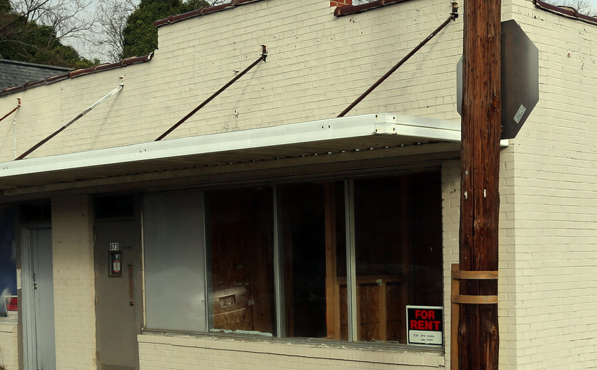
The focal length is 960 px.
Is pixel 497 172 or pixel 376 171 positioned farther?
pixel 376 171

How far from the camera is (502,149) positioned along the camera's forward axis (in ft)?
29.3

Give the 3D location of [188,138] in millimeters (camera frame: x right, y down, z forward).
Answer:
(-1137, -485, 10353)

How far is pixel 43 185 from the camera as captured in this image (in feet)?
47.6

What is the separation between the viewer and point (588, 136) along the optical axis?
32.2 feet

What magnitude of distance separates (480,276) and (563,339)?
9.89 ft

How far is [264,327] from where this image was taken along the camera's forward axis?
11708 millimetres

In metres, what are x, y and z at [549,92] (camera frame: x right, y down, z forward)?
(2.49, -0.92, 9.37)

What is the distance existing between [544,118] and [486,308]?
10.3 ft

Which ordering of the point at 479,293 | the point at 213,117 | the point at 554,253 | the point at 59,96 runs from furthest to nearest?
the point at 59,96, the point at 213,117, the point at 554,253, the point at 479,293

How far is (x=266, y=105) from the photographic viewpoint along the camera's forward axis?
11.4 meters

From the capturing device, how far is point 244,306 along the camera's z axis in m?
12.0

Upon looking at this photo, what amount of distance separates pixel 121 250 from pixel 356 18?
5131mm

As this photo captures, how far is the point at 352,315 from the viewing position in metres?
10.5

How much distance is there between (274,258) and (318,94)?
211cm

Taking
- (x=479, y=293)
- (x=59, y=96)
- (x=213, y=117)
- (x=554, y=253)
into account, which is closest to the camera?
(x=479, y=293)

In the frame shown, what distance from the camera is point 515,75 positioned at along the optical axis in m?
7.55

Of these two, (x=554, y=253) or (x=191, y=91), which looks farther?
(x=191, y=91)

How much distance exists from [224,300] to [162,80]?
3017 millimetres

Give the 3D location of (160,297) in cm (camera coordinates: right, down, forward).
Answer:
(-181, 149, 1296)

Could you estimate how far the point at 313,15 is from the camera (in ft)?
35.6

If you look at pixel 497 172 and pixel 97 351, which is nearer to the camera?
pixel 497 172

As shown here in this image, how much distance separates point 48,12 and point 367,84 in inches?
1476
